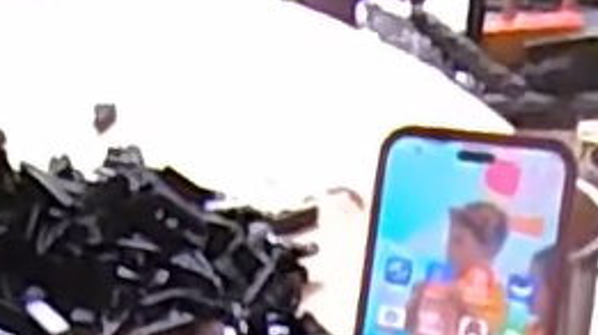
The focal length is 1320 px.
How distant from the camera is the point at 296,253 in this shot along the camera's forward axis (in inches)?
27.19

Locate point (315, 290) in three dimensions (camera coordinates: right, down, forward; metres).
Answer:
(0.008, 0.062, 0.665)

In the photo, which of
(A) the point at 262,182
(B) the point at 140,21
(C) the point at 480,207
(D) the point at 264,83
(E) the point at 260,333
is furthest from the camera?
(B) the point at 140,21

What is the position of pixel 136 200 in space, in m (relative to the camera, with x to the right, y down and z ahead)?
(-0.087, 0.018, 0.700)

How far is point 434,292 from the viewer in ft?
1.718

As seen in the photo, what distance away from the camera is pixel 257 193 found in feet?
2.516

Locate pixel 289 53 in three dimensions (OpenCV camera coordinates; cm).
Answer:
(-0.7, -8.2, 96.4)

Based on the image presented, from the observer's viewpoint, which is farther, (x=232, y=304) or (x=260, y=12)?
(x=260, y=12)

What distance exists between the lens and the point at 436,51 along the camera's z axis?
2.228 meters

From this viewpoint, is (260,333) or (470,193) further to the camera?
(260,333)

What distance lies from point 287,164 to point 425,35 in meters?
1.444

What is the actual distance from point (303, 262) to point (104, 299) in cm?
10.6

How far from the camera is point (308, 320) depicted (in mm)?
638

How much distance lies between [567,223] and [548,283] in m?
0.025

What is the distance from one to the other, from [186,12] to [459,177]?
1.765 feet

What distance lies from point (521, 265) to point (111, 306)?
225 millimetres

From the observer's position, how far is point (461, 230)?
52.5cm

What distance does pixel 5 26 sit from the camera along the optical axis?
3.374 feet

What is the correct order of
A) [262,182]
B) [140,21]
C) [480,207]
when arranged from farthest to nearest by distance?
[140,21]
[262,182]
[480,207]

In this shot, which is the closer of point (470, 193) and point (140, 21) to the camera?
point (470, 193)

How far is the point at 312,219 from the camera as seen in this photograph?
0.741 meters

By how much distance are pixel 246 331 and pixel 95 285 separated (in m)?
0.085

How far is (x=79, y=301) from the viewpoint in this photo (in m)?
0.653
